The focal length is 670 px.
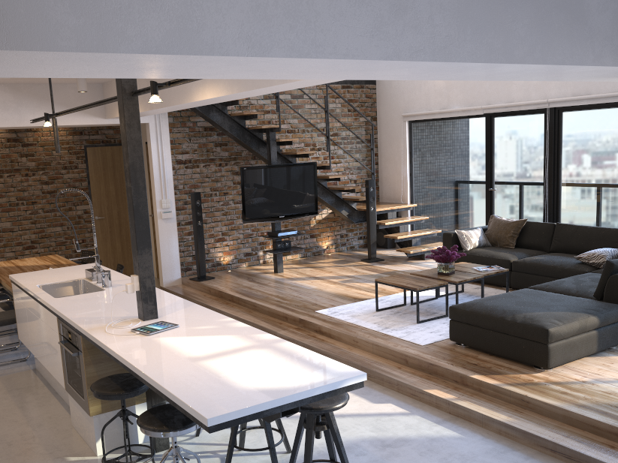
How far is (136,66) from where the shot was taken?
7.18 feet

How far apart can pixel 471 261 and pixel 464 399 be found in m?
3.52

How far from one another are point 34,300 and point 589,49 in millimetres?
4407

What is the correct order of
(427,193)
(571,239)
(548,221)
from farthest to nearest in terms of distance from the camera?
(427,193) → (548,221) → (571,239)

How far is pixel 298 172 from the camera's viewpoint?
9.19m

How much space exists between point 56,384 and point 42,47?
439cm

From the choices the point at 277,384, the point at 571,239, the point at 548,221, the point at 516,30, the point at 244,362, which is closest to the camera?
the point at 516,30

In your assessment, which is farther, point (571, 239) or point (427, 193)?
point (427, 193)

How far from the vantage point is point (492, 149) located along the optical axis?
929cm

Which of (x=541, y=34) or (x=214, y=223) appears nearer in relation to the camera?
(x=541, y=34)

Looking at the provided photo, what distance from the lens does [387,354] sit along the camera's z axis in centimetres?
573

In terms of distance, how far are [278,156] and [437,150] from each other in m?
2.44

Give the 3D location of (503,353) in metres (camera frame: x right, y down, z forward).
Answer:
(1.53, 0.97, 5.26)

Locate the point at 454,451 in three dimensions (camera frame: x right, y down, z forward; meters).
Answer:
(0.93, 1.40, 4.20)

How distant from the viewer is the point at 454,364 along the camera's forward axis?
5.23 meters

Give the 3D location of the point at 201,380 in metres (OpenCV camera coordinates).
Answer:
(-0.50, 0.70, 3.07)

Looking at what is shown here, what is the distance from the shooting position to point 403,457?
414cm

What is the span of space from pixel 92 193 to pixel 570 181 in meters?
6.87

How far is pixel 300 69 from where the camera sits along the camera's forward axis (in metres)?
2.56

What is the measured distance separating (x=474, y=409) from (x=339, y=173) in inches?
259

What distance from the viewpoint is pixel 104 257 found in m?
10.5

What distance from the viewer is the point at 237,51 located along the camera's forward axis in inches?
82.5

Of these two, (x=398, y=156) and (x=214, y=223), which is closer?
(x=214, y=223)
